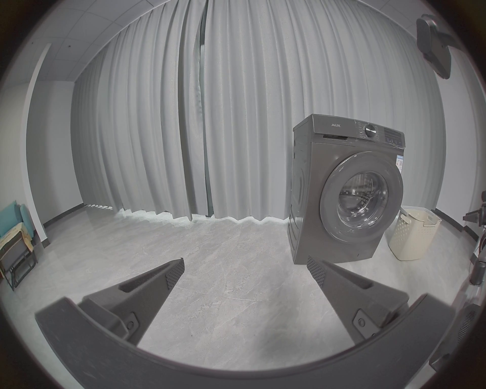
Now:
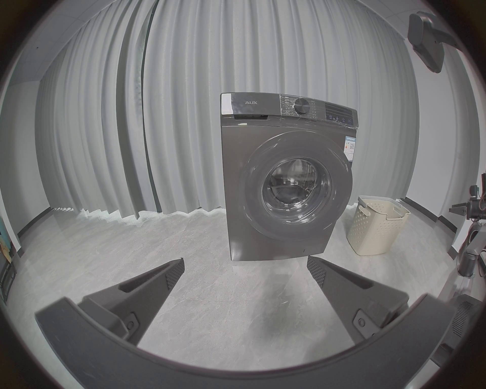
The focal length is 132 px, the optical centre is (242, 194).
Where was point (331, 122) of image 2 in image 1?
[388, 144]
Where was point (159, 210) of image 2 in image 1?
[210, 215]
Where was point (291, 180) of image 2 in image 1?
[353, 191]
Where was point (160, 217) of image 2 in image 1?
[211, 221]
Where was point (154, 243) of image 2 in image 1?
[210, 246]
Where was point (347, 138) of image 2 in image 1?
[398, 157]
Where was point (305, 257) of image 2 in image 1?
[357, 262]
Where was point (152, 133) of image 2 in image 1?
[213, 141]
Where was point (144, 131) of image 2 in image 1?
[204, 139]
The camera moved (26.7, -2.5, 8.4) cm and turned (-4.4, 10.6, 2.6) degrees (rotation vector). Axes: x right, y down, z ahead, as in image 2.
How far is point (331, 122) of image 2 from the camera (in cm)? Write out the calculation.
Same point in image 1: (388, 144)
Lens distortion: too large to triangulate
Estimated depth ≈ 42.0 cm
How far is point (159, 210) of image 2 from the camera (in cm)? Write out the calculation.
Same point in image 1: (210, 215)
Lens distortion: too large to triangulate
Estimated depth ≈ 120.3 cm
